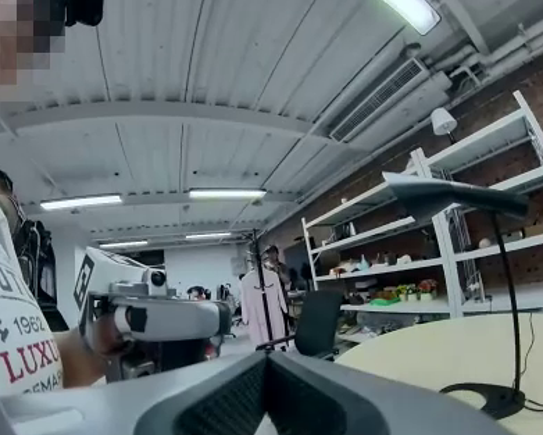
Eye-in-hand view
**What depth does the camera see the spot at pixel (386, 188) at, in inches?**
The depth is 79.3 inches.

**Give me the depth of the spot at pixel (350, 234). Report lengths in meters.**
About 2.504 meters.

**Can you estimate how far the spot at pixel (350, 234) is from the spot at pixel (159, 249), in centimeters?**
Around 427.2 centimeters, point to point.

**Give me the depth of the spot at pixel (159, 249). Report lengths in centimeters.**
The depth is 461.5 centimeters.

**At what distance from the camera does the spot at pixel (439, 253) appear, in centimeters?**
Somewhere near 146.9 centimeters.

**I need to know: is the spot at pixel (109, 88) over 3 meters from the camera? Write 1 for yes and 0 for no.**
0

